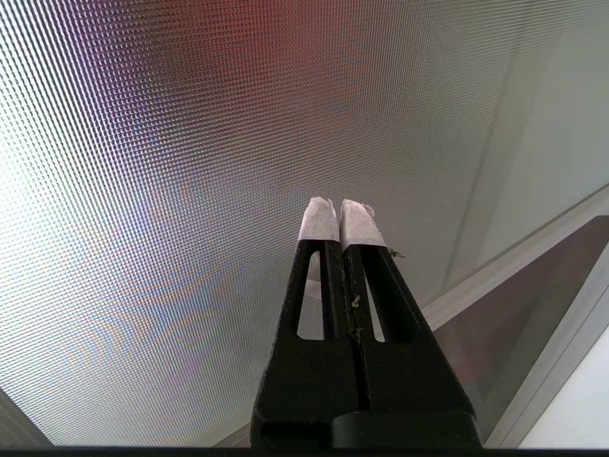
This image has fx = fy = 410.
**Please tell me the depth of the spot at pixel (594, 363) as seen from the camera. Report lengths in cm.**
63.4 centimetres

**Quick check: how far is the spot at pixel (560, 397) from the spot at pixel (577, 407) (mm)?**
40 millimetres

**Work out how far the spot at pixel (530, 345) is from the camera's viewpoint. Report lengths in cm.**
64.9 centimetres

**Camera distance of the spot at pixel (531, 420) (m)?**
0.798 metres

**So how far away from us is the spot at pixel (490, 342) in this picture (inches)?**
24.5 inches

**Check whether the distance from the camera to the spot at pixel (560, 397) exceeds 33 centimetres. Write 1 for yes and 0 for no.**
1

